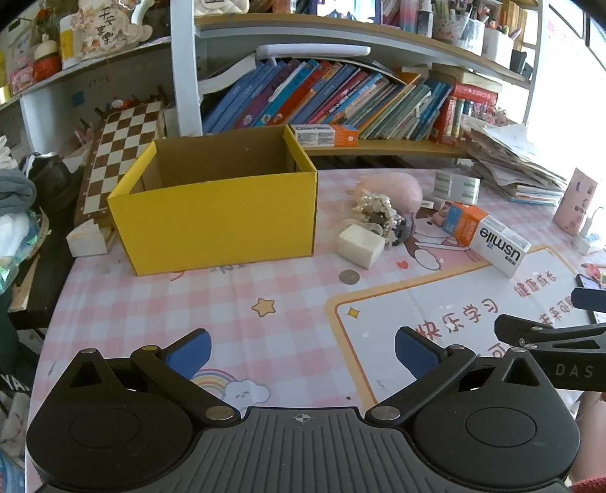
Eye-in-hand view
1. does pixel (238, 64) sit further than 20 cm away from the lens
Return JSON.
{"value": true}
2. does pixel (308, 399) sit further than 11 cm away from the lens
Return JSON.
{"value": true}
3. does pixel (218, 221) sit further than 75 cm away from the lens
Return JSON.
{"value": false}
